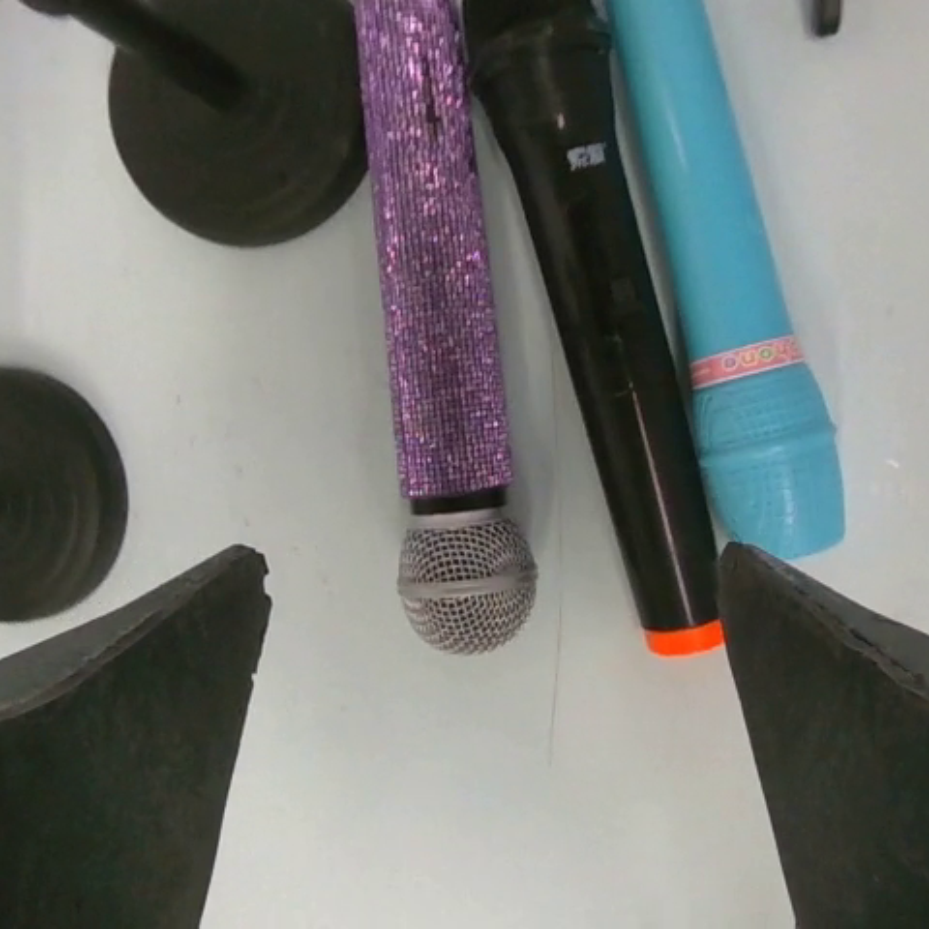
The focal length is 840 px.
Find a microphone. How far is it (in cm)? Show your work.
Position in the image: (467, 575)
Opposite edges: (387, 329), (495, 321)
Span in pixels = √((495 - 387)² + (329 - 321)²) = 108 px
True span ≈ 3.8 cm
Distance from the camera = focal length · true span / span in pixels = 840 · 3.8 / 108 = 29.6 cm
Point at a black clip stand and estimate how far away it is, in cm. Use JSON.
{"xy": [233, 68], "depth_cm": 30.1}
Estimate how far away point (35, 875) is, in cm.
7.5
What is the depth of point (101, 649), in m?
0.093
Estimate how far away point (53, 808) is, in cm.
7.7
